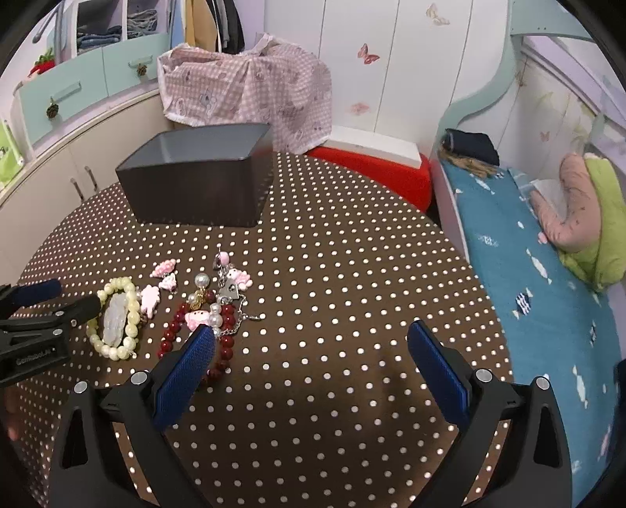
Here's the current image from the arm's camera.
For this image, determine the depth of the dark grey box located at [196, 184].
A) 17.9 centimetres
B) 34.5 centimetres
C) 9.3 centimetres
A) 17.9 centimetres
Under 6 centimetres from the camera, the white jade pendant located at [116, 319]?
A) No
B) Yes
A) No
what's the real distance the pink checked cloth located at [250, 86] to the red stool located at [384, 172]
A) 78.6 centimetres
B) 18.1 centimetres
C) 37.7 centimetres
A) 78.6 centimetres
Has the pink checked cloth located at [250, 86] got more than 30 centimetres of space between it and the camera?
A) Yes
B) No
A) Yes
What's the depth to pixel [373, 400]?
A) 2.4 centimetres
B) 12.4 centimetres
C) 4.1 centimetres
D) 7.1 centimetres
B) 12.4 centimetres
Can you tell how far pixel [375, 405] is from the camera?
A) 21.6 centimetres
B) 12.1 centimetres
B) 12.1 centimetres
